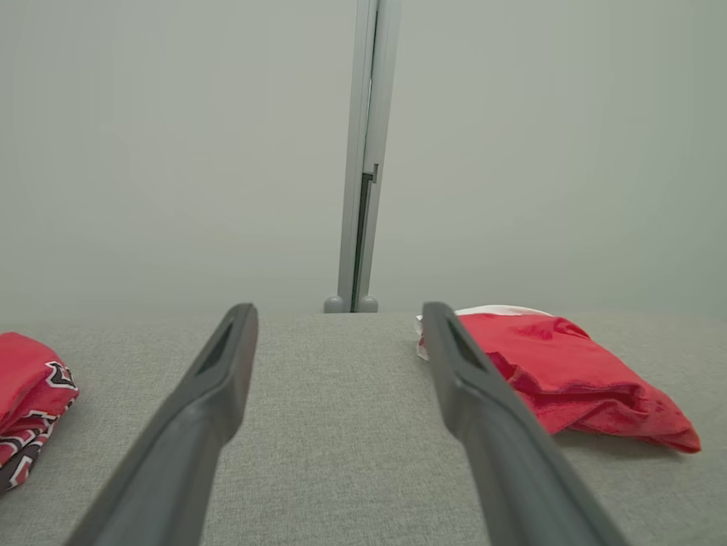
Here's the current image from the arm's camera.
From this vantage point, how far off is the spot at pixel [81, 130], in centimeters? Number only.
63.9
How far does the spot at pixel [672, 141] lie from the point of view of this shot, in centimeters? Number only.
84.6
is the spot at pixel [171, 232] further away than 100 centimeters from cam
no
What's the depth to the spot at pixel [681, 267], in centimeters? Number only.
97.0
what depth is the spot at pixel [58, 99] at
(Unit: centimeters) Number only.
61.6
Tell me the distance from the viewpoint to the spot at pixel [207, 149]. (Unit: centimeters) Number only.
69.2
